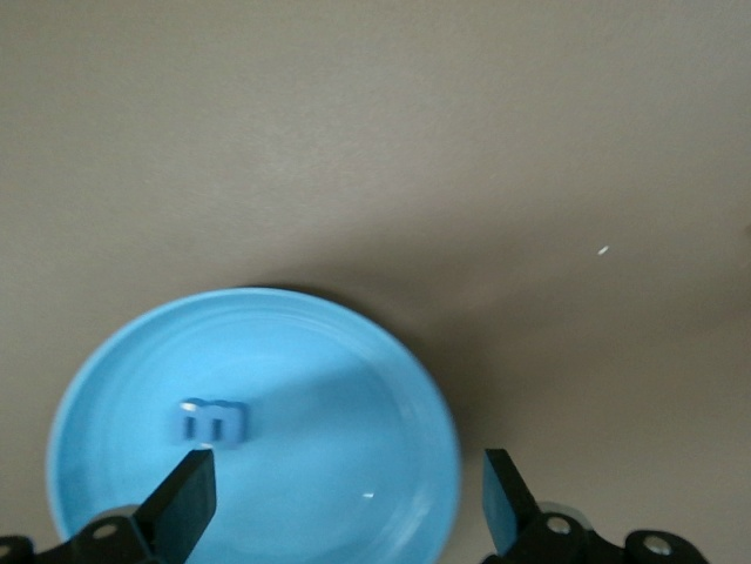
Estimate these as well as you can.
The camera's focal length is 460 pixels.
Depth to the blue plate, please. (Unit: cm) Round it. Approx. 24 cm
